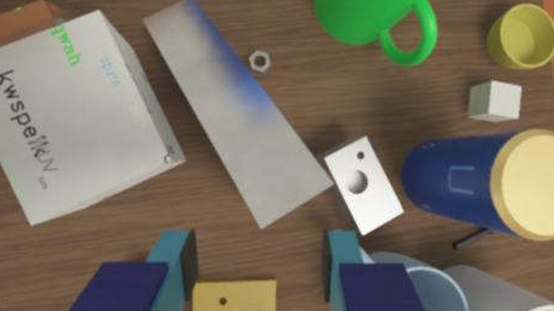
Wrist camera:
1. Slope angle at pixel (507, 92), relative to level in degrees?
0
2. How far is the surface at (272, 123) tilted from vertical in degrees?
56
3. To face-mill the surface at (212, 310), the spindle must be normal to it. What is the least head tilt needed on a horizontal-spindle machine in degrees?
90
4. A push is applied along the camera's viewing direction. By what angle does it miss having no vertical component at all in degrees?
83
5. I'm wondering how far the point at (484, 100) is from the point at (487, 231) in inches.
4.6
